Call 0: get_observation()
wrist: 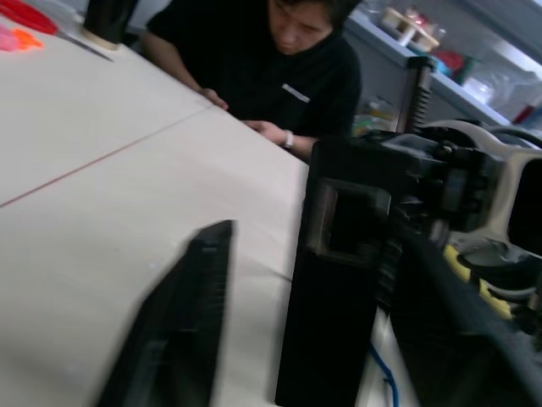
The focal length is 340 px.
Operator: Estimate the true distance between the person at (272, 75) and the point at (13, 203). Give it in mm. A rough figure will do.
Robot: 720
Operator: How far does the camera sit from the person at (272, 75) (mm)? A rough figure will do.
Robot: 837
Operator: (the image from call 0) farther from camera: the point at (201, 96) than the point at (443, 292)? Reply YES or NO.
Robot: YES
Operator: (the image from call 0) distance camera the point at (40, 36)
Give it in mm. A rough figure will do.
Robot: 479
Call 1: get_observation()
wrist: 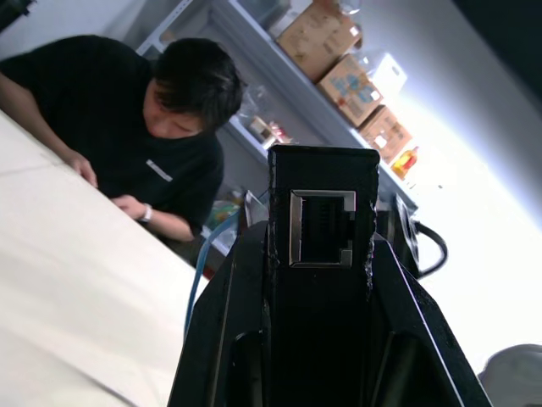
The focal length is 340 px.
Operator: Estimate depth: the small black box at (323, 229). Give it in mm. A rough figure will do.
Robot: 73
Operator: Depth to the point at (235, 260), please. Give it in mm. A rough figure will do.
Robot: 78
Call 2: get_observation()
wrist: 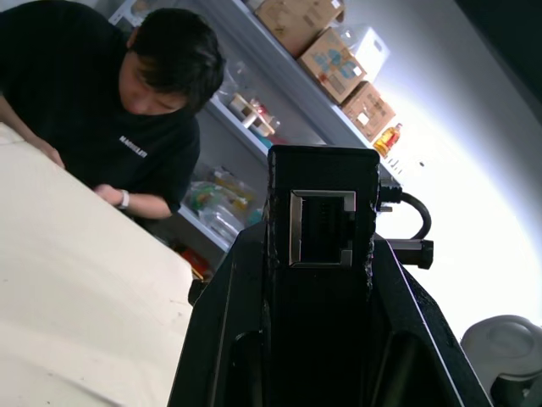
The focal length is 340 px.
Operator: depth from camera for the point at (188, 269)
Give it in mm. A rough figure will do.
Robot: 802
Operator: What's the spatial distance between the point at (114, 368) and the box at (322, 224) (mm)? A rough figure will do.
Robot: 311
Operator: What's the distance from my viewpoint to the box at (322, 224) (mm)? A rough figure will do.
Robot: 74
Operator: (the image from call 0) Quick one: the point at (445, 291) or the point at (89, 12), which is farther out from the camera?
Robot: point at (89, 12)
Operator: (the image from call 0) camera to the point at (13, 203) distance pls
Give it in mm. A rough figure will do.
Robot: 218
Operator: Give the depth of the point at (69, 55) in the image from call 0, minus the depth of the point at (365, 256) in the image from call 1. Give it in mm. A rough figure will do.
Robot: 412
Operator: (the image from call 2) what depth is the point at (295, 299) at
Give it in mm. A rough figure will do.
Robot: 72
